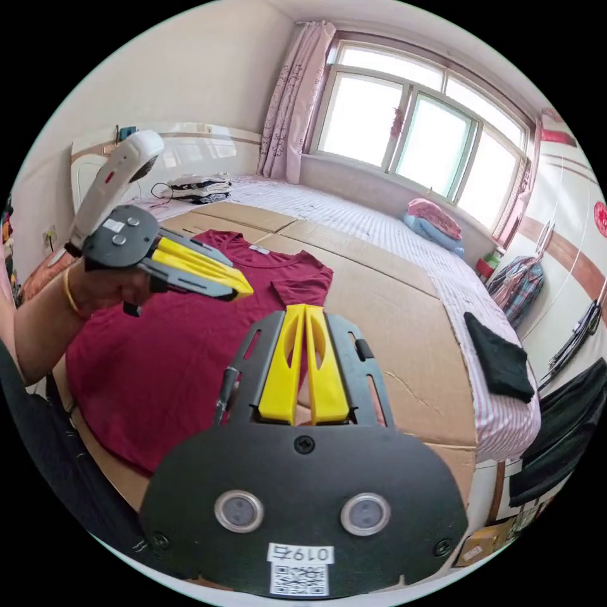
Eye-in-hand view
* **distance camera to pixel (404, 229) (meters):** 1.954
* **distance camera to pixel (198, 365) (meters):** 0.314
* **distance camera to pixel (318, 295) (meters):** 0.523
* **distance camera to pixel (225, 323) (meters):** 0.404
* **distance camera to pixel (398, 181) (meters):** 2.301
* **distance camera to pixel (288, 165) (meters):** 2.488
